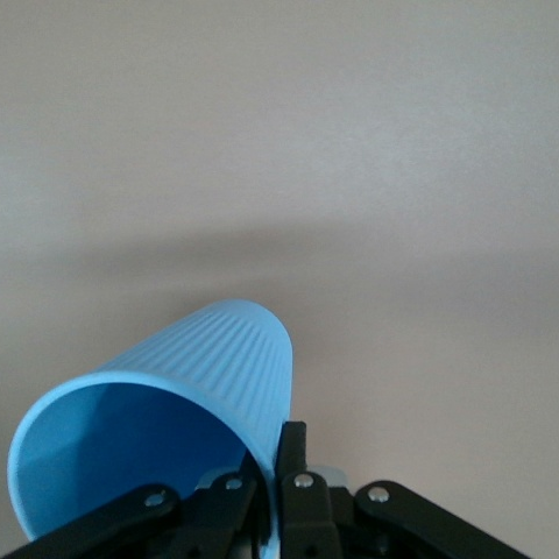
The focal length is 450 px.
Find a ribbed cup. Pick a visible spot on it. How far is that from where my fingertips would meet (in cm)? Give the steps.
Where the fingertips would meet: at (279, 445), depth ~ 16.4 cm
Ribbed cup: at (175, 410), depth ~ 20.1 cm
Ahead = object depth - fingertip depth = 20.1 - 16.4 = 3.7 cm
Right of the fingertips ~ -4.9 cm
Down from the fingertips ~ -0.2 cm
Straight-line distance = sqrt(ahead**2 + right**2 + down**2) = sqrt(3.7**2 + (-4.9)**2 + (-0.2)**2) = 6.1 cm
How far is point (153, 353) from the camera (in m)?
0.135
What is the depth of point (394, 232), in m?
0.389
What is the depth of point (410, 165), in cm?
37.7
